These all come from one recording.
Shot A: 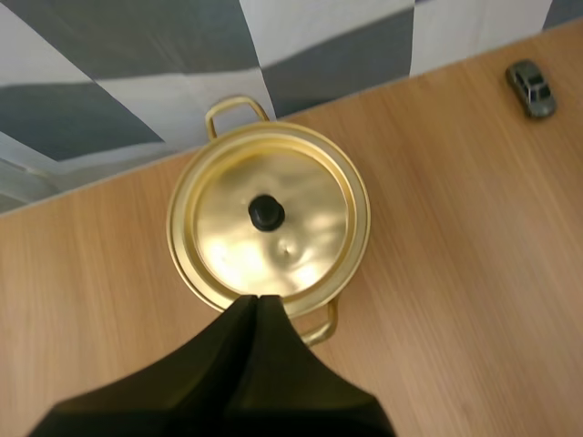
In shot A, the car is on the right.
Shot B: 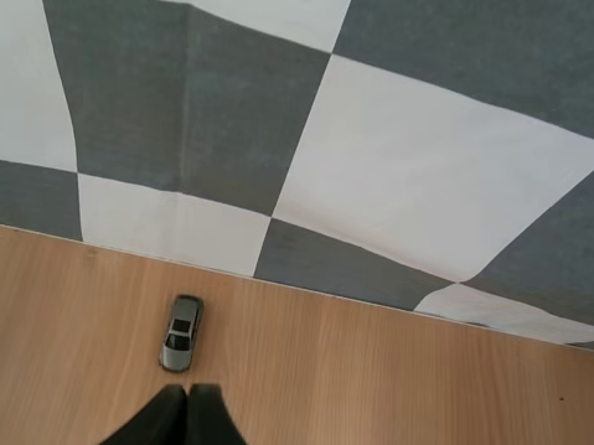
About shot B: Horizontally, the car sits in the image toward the left.
